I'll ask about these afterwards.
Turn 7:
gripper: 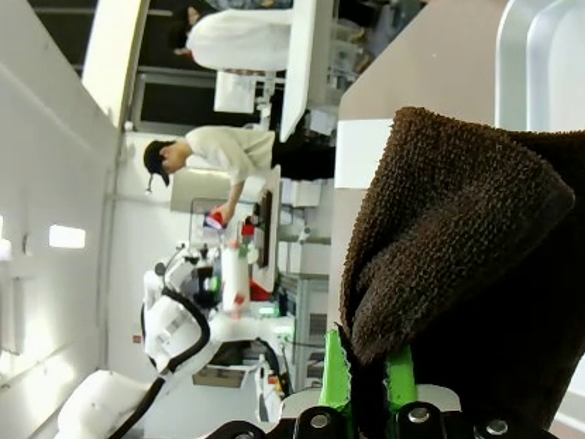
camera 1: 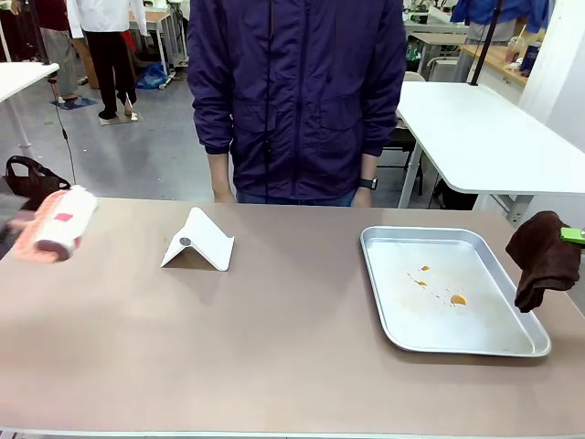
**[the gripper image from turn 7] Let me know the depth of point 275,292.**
Looks like 281.5cm.

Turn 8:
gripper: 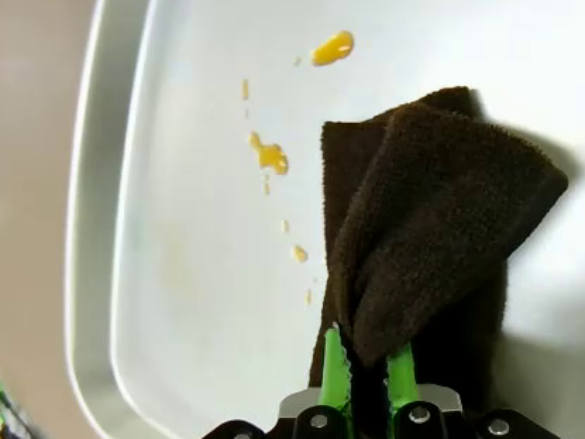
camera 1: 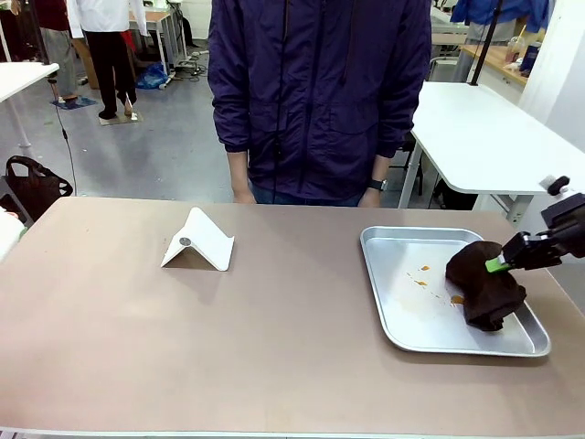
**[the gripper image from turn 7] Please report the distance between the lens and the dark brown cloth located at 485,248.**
It's roughly 11.7cm from the lens.

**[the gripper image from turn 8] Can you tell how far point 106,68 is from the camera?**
About 26.2cm.

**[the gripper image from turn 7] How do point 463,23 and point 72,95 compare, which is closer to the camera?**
Point 463,23 sits closer.

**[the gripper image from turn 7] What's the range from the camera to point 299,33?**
Roughly 208.6cm.

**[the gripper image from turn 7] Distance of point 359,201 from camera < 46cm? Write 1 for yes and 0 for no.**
0

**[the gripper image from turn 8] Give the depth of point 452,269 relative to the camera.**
12.7cm or so.

